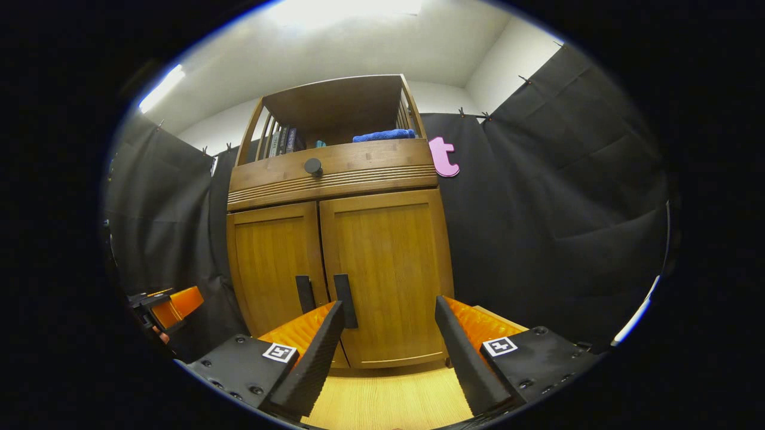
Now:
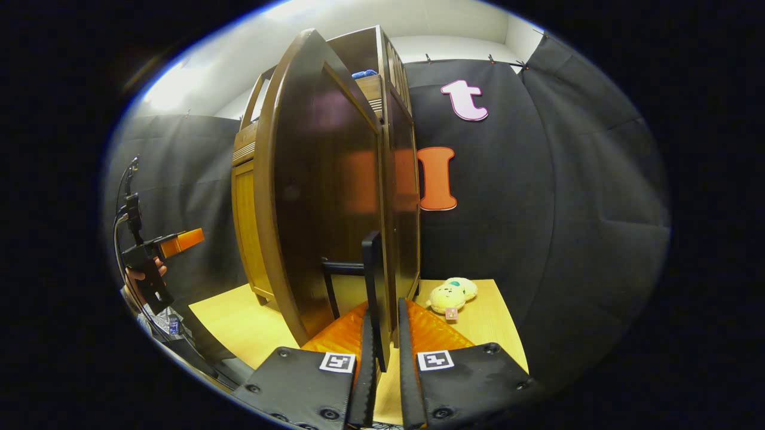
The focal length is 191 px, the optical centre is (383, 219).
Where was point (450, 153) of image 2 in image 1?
hidden
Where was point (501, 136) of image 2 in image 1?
[471, 188]
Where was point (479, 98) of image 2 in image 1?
[453, 154]
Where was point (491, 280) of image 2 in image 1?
[478, 307]
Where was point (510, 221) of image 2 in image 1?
[484, 256]
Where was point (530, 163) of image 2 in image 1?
[495, 208]
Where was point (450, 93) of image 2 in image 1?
[429, 150]
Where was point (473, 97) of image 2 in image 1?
[448, 153]
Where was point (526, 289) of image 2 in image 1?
[507, 307]
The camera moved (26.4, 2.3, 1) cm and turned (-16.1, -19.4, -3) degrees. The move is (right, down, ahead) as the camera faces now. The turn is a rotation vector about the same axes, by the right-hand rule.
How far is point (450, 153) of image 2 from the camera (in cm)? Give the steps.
In image 1: hidden, so can't triangulate
Estimated depth ≈ 74.2 cm
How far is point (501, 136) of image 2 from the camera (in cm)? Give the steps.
In image 1: (471, 188)
Lens distortion: too large to triangulate
Estimated depth ≈ 66.5 cm
